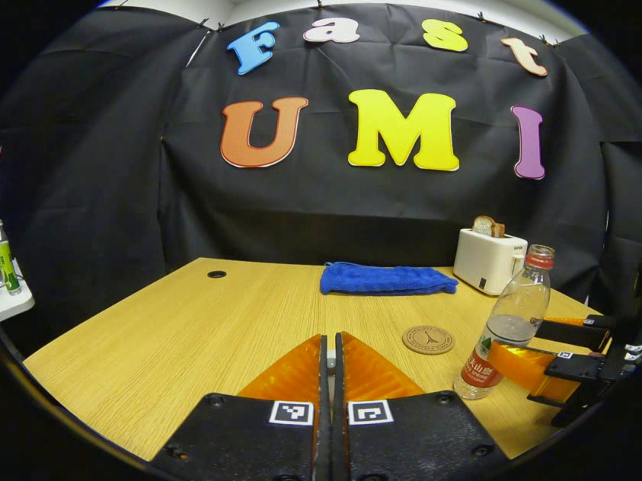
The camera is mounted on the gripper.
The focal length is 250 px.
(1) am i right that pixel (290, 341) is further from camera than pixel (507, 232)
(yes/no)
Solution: no
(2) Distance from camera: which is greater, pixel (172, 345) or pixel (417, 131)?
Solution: pixel (417, 131)
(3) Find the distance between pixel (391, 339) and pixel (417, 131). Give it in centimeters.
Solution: 63.7
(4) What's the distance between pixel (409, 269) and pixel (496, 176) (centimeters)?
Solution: 43.2
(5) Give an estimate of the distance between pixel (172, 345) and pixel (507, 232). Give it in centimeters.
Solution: 91.1
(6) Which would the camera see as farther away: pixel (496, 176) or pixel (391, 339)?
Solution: pixel (496, 176)
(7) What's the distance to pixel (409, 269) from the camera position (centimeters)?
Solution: 63.4
